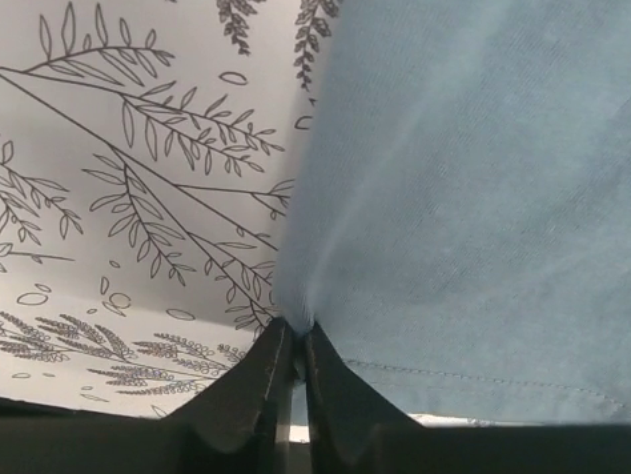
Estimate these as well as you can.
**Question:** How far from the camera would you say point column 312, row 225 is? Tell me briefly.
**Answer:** Looks like 12.1cm.

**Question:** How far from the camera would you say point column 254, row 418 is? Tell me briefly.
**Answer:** Looks like 7.7cm.

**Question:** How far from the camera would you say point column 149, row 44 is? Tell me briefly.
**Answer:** Looks like 9.4cm.

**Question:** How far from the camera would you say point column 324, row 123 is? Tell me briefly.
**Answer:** Looks like 10.4cm.

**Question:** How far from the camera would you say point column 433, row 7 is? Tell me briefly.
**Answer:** Looks like 9.0cm.

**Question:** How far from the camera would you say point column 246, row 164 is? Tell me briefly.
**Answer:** Looks like 11.1cm.

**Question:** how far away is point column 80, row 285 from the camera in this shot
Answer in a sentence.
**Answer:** I'd estimate 13.4cm.

